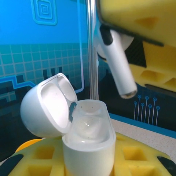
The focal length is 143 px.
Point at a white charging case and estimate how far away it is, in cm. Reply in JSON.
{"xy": [88, 128], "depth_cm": 6.2}
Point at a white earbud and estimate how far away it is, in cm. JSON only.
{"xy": [117, 62], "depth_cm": 4.4}
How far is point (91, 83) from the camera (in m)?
0.851
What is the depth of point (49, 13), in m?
0.589
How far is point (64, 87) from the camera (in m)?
0.083
